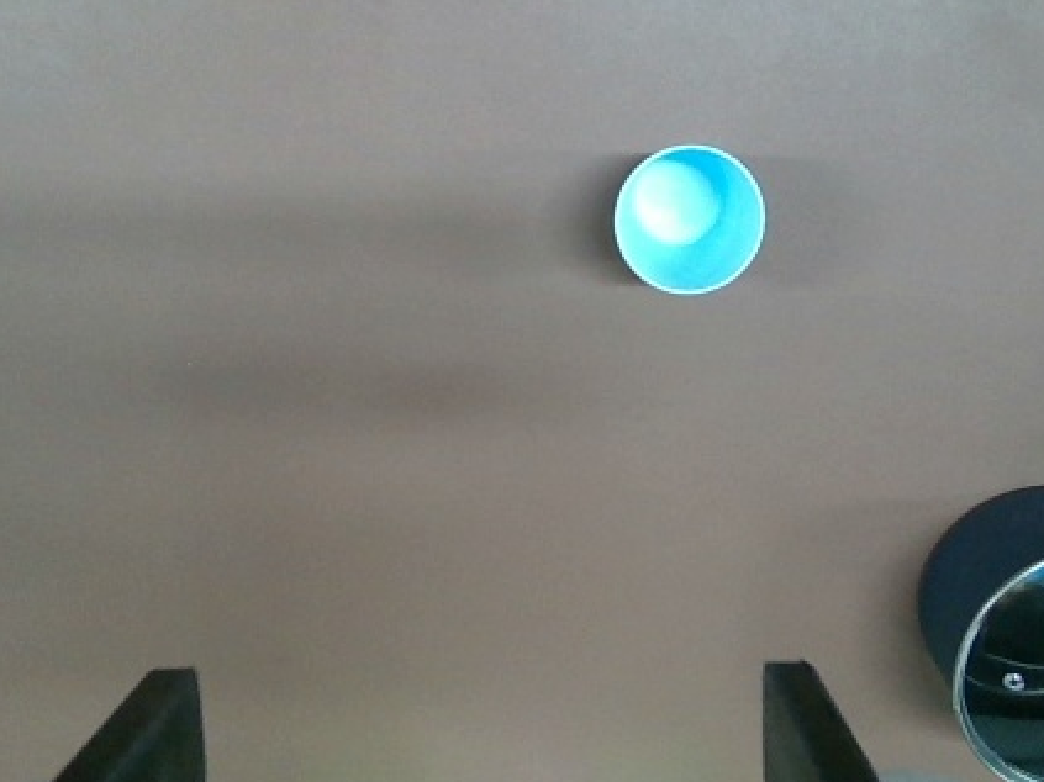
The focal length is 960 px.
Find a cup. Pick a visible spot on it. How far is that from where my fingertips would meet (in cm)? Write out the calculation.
Where the fingertips would meet: at (486, 677), depth ~ 16.4 cm
Cup: at (687, 213), depth ~ 55.9 cm
Forward = object depth - fingertip depth = 55.9 - 16.4 = 39.5 cm
Right of the fingertips ~ 9.1 cm
Down from the fingertips ~ -12.8 cm
Straight-line distance = sqrt(forward**2 + right**2 + down**2) = sqrt(39.5**2 + 9.1**2 + (-12.8)**2) = 42.5 cm
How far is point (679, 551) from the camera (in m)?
0.629
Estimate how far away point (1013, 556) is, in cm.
54.8
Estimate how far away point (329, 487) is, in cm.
63.1
